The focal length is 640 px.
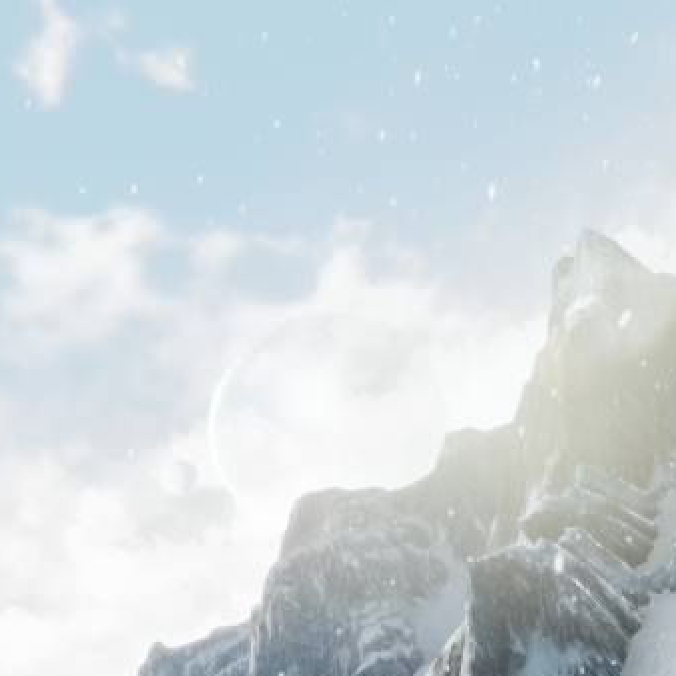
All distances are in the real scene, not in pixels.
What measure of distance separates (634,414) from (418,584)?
36306 mm

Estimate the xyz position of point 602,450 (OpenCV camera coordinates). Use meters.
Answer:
(16.48, 7.10, 37.37)

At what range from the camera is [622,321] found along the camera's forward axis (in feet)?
151

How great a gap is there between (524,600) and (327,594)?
47.1m

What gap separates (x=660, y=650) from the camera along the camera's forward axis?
61.9 ft

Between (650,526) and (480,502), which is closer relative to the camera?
(650,526)

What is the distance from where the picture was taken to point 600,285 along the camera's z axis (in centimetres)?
5197

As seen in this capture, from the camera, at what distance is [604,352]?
43606mm

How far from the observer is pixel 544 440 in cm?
4209

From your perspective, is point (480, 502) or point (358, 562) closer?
point (358, 562)

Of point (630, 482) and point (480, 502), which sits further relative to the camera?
point (480, 502)

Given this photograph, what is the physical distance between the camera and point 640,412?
124 feet

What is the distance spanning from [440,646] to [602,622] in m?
37.8

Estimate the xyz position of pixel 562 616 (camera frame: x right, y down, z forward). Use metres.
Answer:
(8.24, 10.30, 21.69)

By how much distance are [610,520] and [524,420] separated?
18952 mm

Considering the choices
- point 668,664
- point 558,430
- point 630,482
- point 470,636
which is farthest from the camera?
point 558,430

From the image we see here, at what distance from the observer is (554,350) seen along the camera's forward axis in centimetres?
4941

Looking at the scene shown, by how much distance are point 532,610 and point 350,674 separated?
38.3 m

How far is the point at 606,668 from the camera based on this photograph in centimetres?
1927

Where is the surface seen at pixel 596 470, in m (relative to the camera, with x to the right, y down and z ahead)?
(15.21, 7.89, 35.25)

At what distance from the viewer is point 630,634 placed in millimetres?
20955

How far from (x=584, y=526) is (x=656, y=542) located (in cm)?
348

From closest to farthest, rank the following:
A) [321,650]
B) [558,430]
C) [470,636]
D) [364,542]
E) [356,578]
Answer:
[470,636] < [558,430] < [321,650] < [356,578] < [364,542]
